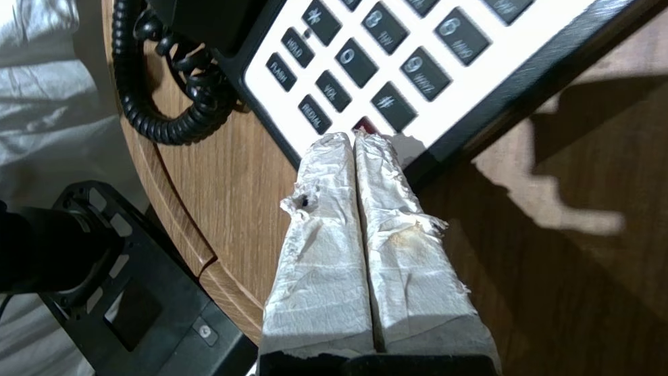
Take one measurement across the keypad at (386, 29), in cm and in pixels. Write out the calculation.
True span ≈ 1.5 cm
Endpoints: (370, 11), (399, 44)
Span in the image = √((399 − 370)² + (44 − 11)²) = 44 px
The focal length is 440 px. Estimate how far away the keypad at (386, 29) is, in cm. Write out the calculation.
Distance from the camera = focal length × true span ÷ span in the image = 440 × 1.5 ÷ 44 = 15.0 cm
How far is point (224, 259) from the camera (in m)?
0.249
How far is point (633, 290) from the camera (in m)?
0.148
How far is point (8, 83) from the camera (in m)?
0.408
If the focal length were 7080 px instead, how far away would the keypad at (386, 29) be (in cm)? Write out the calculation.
Distance from the camera = focal length × true span ÷ span in the image = 7080 × 1.5 ÷ 44 = 241.4 cm
